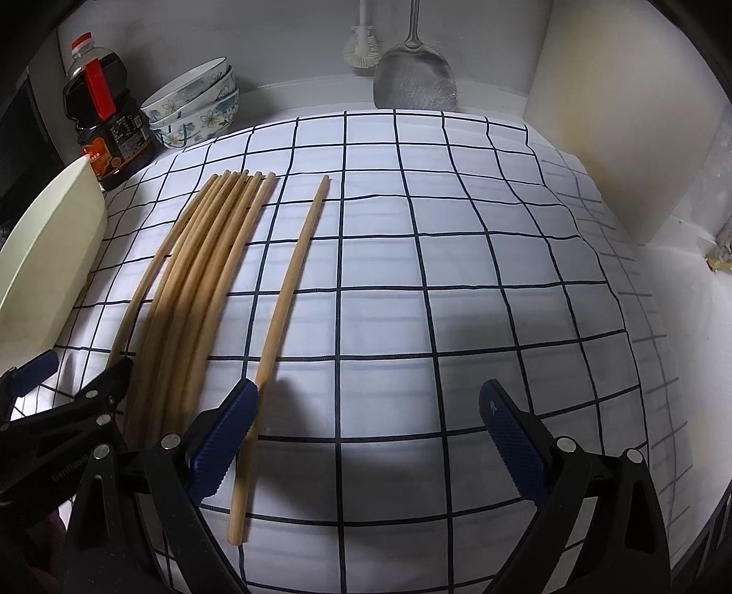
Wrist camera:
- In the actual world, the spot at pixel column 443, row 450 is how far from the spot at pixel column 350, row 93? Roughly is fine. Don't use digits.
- Forty centimetres.
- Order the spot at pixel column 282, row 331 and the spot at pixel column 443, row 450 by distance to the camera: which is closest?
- The spot at pixel column 443, row 450.
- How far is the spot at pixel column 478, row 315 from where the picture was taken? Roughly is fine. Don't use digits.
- Fourteen centimetres.
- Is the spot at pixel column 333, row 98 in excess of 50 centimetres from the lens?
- No.
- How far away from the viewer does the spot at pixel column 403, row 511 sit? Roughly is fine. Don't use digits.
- Ten centimetres.
